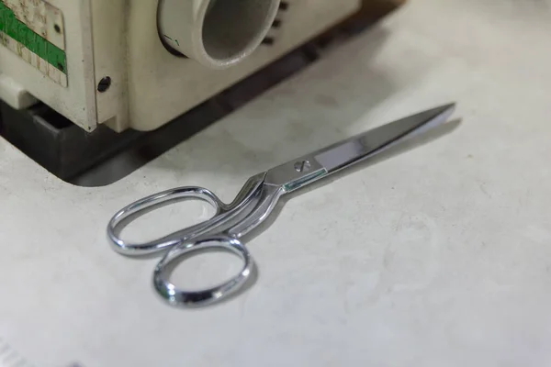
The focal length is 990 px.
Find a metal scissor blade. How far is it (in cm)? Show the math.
Pixel: (380, 139)
Edge pixels: (320, 162), (454, 107)
Size in the image = √((454 - 320)² + (162 - 107)²) = 145 px
Real size ≈ 8.3 cm
Depth = focal length · real size / size in the image = 990 · 8.3 / 145 = 56.7 cm
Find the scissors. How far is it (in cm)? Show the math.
Pixel: (253, 205)
Edge pixels: (118, 252), (452, 104)
Size in the image = √((452 - 118)² + (252 - 104)²) = 365 px
Real size ≈ 19.1 cm
Depth = focal length · real size / size in the image = 990 · 19.1 / 365 = 51.8 cm
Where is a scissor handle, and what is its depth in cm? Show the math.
Pixel: (183, 233)
Edge pixels: (107, 237), (262, 182)
Size in the image = √((262 - 107)² + (237 - 182)²) = 164 px
Real size ≈ 8.4 cm
Depth = focal length · real size / size in the image = 990 · 8.4 / 164 = 50.7 cm
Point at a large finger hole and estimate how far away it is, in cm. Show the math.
Pixel: (164, 219)
Edge pixels: (117, 234), (212, 205)
Size in the image = √((212 - 117)² + (234 - 205)²) = 99 px
Real size ≈ 5.2 cm
Depth = focal length · real size / size in the image = 990 · 5.2 / 99 = 52.0 cm
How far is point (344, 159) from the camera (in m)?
0.56
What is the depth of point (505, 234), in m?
0.54
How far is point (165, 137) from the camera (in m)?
0.59
